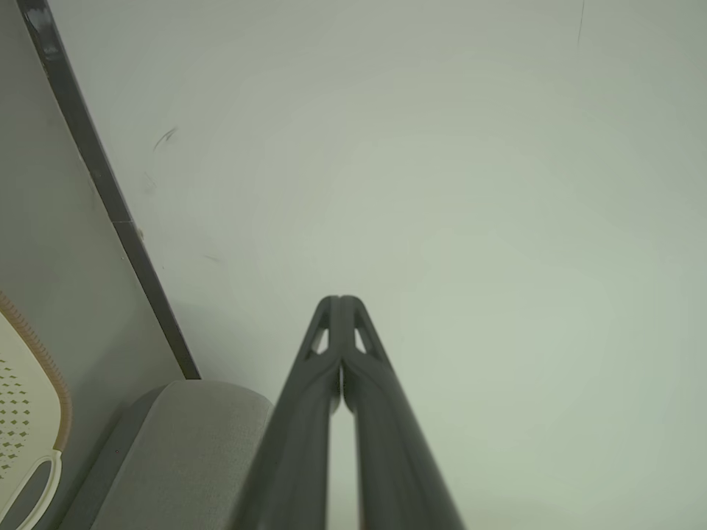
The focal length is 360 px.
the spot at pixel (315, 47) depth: 389 millimeters.
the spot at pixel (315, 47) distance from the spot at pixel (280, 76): 50 millimeters.
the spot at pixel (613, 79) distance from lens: 398 millimeters.
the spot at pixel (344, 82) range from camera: 401 millimeters.
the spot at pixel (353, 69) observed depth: 394 millimeters.
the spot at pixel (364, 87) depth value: 402 millimeters.
